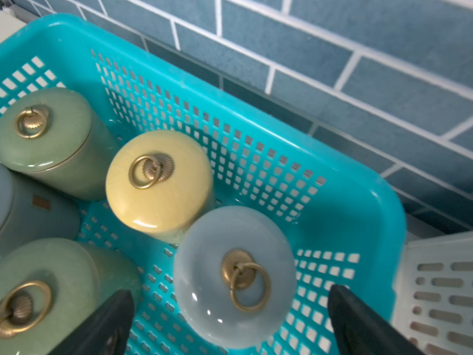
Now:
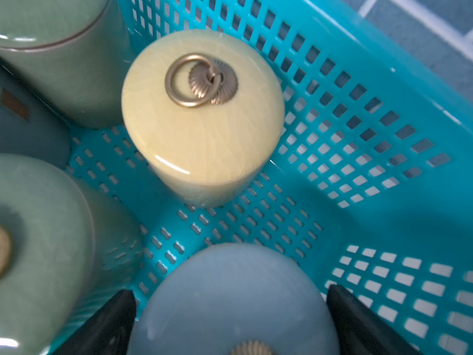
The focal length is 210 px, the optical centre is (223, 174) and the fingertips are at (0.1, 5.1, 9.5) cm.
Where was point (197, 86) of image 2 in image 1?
[148, 173]
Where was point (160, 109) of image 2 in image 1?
[128, 193]
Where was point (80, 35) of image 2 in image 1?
[77, 151]
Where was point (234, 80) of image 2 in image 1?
[171, 164]
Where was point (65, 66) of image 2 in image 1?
[70, 171]
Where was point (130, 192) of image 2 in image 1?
[128, 243]
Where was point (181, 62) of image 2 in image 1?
[136, 162]
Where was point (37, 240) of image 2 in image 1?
[65, 287]
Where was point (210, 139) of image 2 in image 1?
[161, 204]
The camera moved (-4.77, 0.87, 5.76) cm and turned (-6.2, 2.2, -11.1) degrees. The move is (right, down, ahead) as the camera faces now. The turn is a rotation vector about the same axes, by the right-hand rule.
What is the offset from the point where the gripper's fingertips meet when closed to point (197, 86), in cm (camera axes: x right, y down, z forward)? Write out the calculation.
Same point in image 1: (148, 173)
Lens distortion: small
Corrected for the turn = (148, 173) rotated by (6.2, -2.2, 11.1) degrees = (142, 134)
Shift in x = 142 - 197 = -55 px
Pixels from centre = 142 - 223 = -81 px
Depth = (focal length · move right - pixels from centre · move ahead) / shift = (210 · (-4.77) - (-81) · 5.76) / (-55) = (-1001.7 - (-466.56)) / (-55) = -535.14 / (-55) = 9.7 cm
Right of the camera ≈ -1.2 cm
Down from the camera ≈ -3.8 cm
Offset = (right, down, depth) - fingertips = (-1.2, -3.8, 9.7) - (0.1, 5.1, 9.5) = (-1.3, -8.9, 0.2) cm
If I closed now, would that point be between the fingertips? no
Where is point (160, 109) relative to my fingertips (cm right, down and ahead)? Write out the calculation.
Same point in image 1: (128, 193)
Lens distortion: small
Corrected for the turn = (128, 193) rotated by (6.2, -2.2, 11.1) degrees = (118, 151)
Shift in x = 118 - 160 = -42 px
Pixels from centre = 118 - 223 = -105 px
Depth = (focal length · move right - pixels from centre · move ahead) / shift = (210 · (-4.77) - (-105) · 5.76) / (-42) = (-1001.7 - (-604.8)) / (-42) = -396.9 / (-42) = 9.4 cm
Right of the camera ≈ -2.8 cm
Down from the camera ≈ -2.7 cm
Offset = (right, down, depth) - fingertips = (-2.8, -2.7, 9.4) - (0.1, 5.1, 9.5) = (-2.9, -7.8, -0.1) cm
If I closed now, would that point be between the fingertips? no
